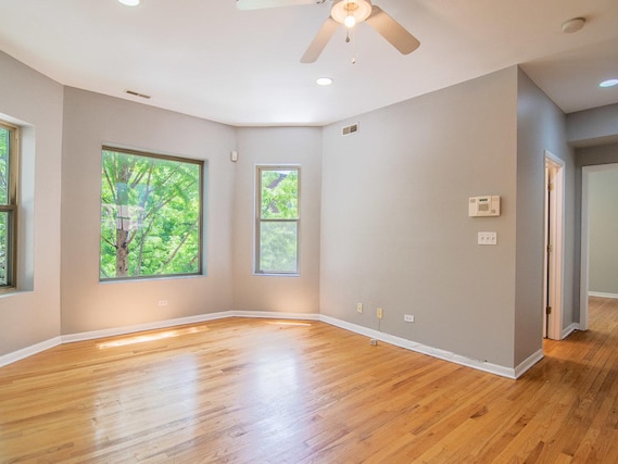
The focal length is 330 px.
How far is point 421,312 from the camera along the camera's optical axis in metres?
3.62

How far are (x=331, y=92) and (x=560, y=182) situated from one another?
3.02 m

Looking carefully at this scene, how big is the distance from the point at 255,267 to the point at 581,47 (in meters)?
4.30

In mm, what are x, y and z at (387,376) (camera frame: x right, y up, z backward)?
(705, -1310, -2966)

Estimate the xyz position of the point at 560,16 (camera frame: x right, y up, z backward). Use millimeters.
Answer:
(1765, 1508, -2329)

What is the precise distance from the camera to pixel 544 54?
282cm

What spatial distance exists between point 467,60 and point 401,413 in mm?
2960

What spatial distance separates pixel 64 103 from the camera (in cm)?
355

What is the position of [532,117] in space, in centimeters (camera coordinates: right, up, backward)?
(221, 113, -327)

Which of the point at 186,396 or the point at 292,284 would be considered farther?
the point at 292,284

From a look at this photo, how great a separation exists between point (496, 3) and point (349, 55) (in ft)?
3.64

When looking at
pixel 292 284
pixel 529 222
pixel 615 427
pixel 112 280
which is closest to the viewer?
pixel 615 427

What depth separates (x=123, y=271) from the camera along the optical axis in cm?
410

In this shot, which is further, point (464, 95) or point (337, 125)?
point (337, 125)

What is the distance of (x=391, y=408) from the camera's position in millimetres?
2417

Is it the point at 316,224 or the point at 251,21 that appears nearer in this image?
the point at 251,21

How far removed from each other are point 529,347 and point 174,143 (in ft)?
15.5

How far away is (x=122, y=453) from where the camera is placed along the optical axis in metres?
1.83

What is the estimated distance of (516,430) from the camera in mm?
2185

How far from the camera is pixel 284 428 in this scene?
212 cm

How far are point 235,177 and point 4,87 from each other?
8.66 feet

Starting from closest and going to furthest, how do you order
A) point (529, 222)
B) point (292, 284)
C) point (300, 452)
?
point (300, 452)
point (529, 222)
point (292, 284)

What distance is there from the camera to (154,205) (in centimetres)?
434
